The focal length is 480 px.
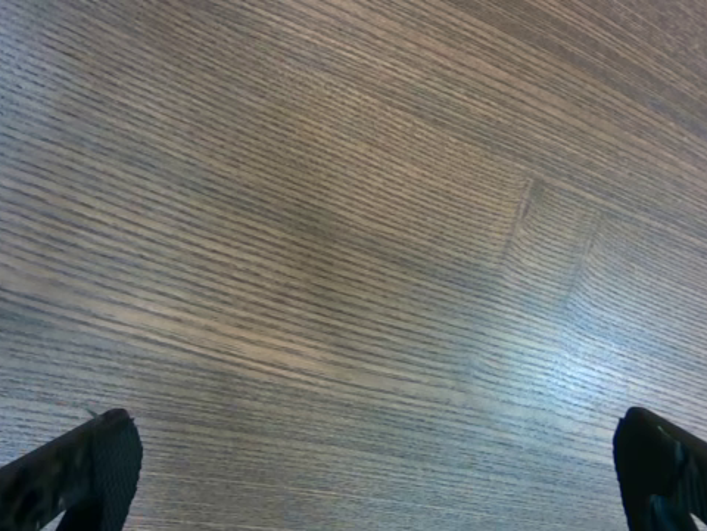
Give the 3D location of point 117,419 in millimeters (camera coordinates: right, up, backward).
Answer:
(-44, -29, -91)

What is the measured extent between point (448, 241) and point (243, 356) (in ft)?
0.271

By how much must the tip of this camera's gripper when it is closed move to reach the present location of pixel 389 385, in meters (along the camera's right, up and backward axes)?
(0.009, -0.010, -0.079)

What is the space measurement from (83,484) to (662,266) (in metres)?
0.224

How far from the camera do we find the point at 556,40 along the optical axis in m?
0.181

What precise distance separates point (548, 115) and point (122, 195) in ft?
0.506

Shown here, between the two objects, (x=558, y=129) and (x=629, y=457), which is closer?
(x=629, y=457)

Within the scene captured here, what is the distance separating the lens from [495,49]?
17.4 cm

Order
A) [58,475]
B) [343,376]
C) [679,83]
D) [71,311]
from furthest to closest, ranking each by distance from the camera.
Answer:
[679,83], [343,376], [71,311], [58,475]

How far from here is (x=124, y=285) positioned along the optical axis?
0.482ft

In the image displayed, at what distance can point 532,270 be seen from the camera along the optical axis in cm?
18.6

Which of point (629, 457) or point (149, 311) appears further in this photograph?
point (149, 311)

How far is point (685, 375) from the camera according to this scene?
8.48 inches

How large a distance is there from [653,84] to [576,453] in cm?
16.2

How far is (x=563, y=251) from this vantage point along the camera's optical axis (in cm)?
19.0

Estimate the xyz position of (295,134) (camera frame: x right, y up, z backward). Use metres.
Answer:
(-0.019, 0.042, -0.157)

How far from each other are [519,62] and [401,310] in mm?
104

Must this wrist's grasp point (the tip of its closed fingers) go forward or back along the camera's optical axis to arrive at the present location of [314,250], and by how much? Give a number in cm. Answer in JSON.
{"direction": "forward", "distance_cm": 6.7}

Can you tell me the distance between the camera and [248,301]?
0.157 metres

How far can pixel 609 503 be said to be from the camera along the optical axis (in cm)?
20.9

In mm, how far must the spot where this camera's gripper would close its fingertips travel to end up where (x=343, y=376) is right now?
74

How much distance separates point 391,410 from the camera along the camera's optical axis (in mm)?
174

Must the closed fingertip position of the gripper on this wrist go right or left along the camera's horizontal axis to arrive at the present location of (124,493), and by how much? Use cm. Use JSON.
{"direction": "left", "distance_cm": 4.8}

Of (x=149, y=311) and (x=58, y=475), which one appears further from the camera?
(x=149, y=311)

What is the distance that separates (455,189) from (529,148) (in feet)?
0.118

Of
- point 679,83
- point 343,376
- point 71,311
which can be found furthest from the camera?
point 679,83

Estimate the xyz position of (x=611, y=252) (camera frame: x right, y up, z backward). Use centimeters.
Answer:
(11.0, 0.5, -19.7)
